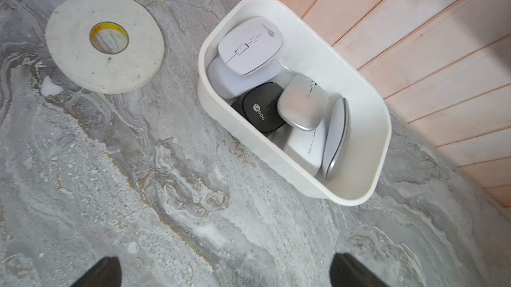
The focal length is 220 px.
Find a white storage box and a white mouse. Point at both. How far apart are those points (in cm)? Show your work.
White storage box: pixel (308, 55), depth ≈ 31.2 cm
White mouse: pixel (250, 46), depth ≈ 27.1 cm
Offset in the image plane ≈ 8.5 cm
Depth offset = 31.2 - 27.1 = 4.1 cm
Distance = √(offset in the image plane² + depth offset²) = √(8.5² + 4.1²) = 9.4 cm
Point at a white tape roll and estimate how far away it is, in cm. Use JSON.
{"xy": [88, 22], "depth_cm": 25.6}
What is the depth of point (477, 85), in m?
0.327
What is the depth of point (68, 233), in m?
0.209
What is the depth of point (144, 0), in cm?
29.8
